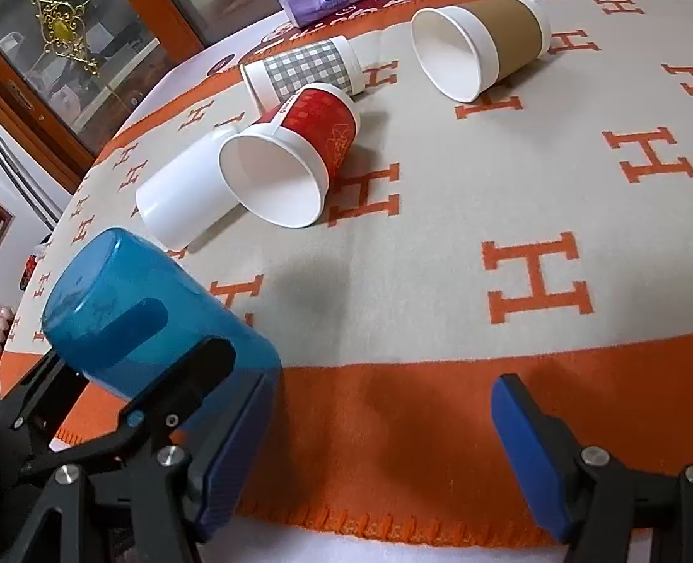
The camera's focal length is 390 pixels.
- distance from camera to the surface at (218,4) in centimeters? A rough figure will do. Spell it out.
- sixty-five centimetres
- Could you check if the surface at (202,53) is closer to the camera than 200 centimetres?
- yes
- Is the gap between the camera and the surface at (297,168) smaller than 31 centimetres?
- yes
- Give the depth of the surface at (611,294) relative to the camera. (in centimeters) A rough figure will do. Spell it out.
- thirteen centimetres
